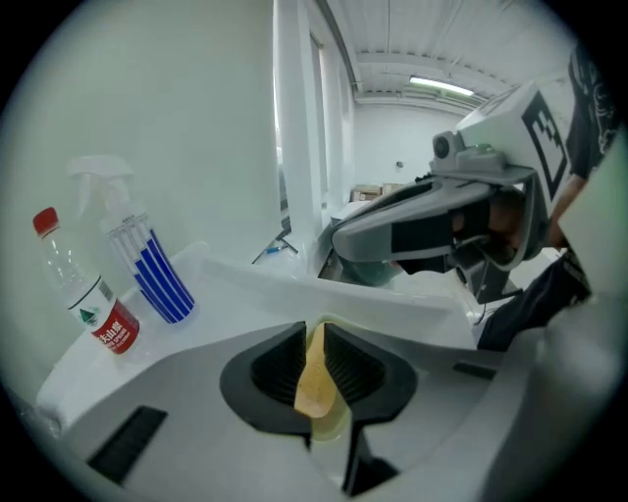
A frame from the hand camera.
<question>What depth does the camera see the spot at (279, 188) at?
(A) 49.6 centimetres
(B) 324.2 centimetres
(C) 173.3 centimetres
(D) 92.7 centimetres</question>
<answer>D</answer>
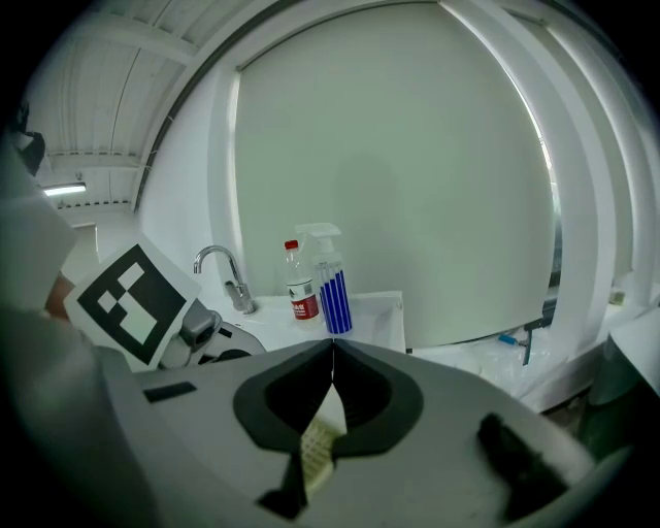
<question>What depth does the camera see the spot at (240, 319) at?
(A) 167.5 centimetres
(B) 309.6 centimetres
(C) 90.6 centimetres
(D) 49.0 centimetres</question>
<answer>D</answer>
